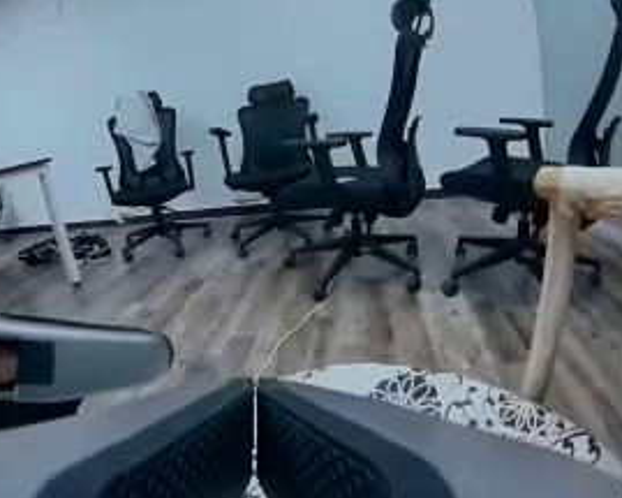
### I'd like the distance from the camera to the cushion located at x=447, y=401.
0.34 metres

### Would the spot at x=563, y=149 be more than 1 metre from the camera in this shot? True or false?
True

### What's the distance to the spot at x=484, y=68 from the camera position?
2.17 metres

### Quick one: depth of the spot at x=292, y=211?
2.27 metres

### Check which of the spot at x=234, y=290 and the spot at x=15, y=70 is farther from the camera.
The spot at x=15, y=70

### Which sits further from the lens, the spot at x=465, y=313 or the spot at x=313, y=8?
The spot at x=313, y=8

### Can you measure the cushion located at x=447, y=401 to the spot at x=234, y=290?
1.33 metres

